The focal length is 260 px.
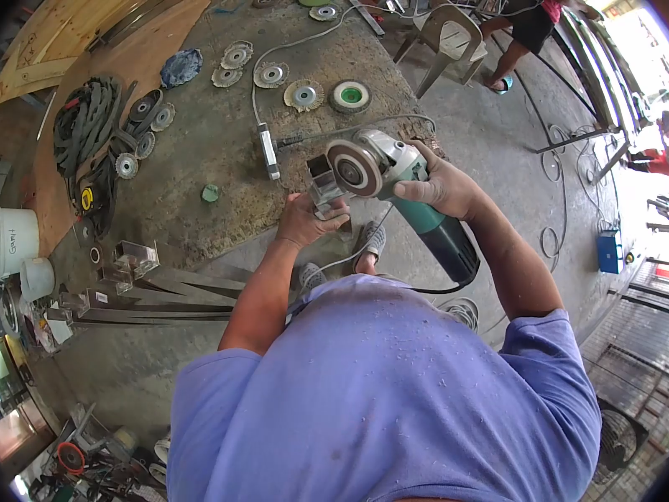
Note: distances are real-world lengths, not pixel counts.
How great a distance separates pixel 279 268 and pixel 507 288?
0.362 m

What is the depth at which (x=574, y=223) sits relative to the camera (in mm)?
1389

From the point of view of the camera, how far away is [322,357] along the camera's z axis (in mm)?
249

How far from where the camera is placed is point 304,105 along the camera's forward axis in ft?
1.714

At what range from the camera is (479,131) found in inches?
51.90

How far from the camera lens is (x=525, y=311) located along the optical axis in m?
0.284

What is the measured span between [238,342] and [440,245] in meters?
0.309

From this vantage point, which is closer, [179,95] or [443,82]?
[179,95]

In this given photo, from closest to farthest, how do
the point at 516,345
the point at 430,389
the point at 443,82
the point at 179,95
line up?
the point at 430,389
the point at 516,345
the point at 179,95
the point at 443,82

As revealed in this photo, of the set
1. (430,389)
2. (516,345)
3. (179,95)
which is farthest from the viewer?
(179,95)

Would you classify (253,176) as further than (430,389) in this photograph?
Yes

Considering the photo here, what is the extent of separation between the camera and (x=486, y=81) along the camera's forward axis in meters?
1.284

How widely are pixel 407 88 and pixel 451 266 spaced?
1.544 feet

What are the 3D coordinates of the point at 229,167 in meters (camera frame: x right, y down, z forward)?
(-0.241, -0.194, 0.538)

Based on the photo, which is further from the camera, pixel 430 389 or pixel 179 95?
pixel 179 95

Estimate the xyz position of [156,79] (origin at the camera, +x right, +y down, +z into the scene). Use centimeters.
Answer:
(-52.2, -50.7, 49.1)

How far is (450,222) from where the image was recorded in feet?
1.072

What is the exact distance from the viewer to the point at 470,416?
0.151 meters

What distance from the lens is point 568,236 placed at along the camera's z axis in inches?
55.74

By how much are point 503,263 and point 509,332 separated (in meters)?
0.098

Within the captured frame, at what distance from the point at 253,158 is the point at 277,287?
1.028ft

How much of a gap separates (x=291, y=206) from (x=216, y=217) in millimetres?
210

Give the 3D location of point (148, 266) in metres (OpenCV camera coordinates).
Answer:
(-0.312, 0.024, 0.351)
